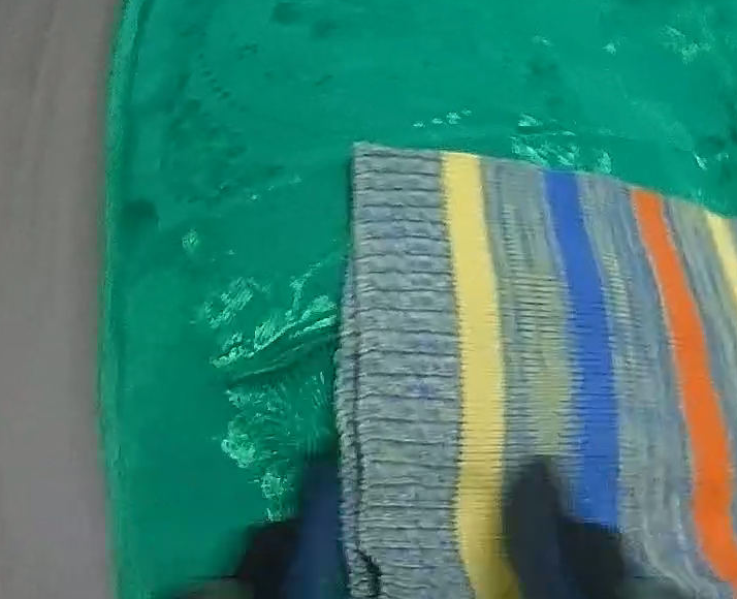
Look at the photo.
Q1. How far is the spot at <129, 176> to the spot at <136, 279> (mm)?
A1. approx. 36 millimeters

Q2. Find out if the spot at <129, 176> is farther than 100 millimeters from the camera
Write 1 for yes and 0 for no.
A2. 1

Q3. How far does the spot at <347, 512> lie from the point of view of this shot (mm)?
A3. approx. 109 millimeters

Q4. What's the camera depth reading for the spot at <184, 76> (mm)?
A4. approx. 169 millimeters

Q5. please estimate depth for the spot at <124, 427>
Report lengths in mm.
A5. approx. 142 millimeters

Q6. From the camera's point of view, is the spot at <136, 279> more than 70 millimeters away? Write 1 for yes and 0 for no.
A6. 1

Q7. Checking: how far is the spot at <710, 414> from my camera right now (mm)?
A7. approx. 124 millimeters

